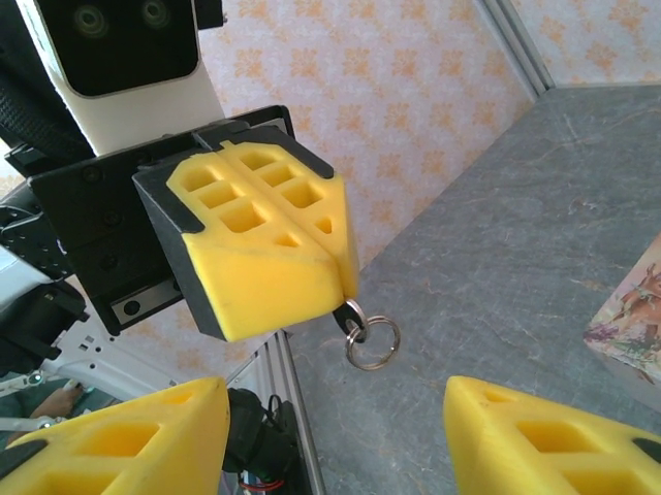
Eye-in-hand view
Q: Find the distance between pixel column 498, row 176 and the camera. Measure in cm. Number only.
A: 68.5
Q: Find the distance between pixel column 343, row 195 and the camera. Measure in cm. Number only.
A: 11.6
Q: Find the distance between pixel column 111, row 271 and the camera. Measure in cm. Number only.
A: 14.0
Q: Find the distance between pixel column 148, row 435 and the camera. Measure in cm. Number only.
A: 7.1
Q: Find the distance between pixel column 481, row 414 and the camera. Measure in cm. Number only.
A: 7.2
